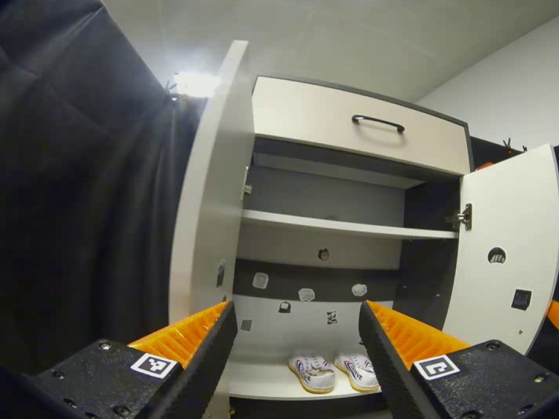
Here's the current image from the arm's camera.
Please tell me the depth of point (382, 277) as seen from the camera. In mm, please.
Maybe 705 millimetres.
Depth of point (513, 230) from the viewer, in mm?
Point (513, 230) sits about 319 millimetres away.
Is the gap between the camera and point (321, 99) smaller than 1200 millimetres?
Yes
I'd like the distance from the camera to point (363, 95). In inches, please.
Somewhere near 19.2 inches.
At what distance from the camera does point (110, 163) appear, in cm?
Roughly 70.2 centimetres from the viewpoint.
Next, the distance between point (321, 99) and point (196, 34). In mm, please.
Close to 2561 millimetres.
